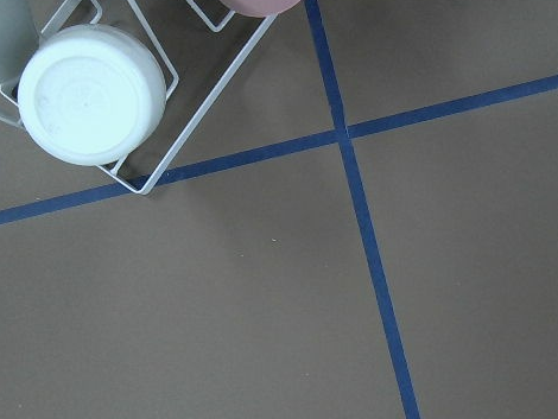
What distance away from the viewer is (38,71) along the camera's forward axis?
0.249 metres

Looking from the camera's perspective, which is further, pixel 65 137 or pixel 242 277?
pixel 242 277

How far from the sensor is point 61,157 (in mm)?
262

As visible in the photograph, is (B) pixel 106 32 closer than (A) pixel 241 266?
Yes

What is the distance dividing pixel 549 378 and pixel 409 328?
105 mm

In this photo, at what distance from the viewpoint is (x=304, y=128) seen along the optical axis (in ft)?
1.342

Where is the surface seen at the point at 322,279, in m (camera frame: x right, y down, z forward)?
(0.032, 0.051, 0.403)

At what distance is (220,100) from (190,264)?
0.124 m

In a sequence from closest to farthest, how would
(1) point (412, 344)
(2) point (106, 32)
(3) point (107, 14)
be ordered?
(2) point (106, 32) < (1) point (412, 344) < (3) point (107, 14)

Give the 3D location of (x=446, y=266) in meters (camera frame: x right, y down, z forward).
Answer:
(0.122, 0.041, 0.396)

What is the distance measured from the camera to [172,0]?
1.378ft

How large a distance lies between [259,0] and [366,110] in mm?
117

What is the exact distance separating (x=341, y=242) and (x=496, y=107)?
0.151 m

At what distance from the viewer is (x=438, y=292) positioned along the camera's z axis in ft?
1.299

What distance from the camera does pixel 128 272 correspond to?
414 mm

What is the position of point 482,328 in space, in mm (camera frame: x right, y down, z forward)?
(147, 86, 392)

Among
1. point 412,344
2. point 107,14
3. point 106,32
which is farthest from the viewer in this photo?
point 107,14

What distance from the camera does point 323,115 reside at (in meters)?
0.409

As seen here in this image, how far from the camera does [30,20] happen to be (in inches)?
13.45

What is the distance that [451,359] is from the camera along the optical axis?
1.289ft

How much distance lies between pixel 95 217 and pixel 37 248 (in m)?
0.049

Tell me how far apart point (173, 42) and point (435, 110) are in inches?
7.92

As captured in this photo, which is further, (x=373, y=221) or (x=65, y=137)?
(x=373, y=221)
